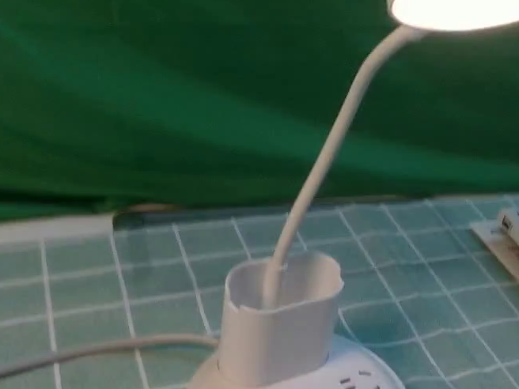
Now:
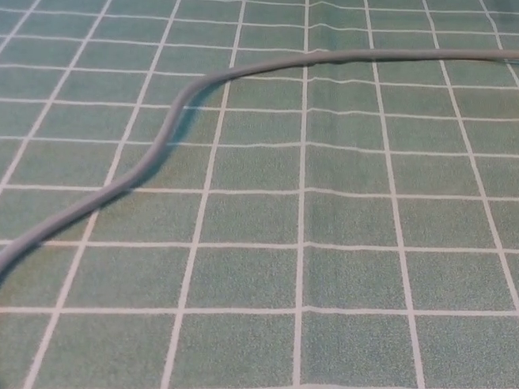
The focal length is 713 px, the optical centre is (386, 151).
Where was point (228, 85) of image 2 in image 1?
out of view
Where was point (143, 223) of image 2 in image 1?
out of view
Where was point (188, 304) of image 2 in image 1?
out of view
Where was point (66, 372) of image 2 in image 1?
out of view
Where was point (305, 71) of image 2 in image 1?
out of view
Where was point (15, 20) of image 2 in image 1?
out of view
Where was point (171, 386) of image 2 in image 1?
out of view
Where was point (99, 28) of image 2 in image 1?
out of view
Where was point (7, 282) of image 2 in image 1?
out of view
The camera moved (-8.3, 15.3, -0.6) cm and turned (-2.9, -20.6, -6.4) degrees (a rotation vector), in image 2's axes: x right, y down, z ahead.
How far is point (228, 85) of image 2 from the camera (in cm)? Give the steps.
Match in image 1: out of view, so can't triangulate
Depth ≈ 44.0 cm
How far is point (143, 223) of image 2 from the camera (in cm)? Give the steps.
Match in image 1: out of view, so can't triangulate
Depth ≈ 33.4 cm
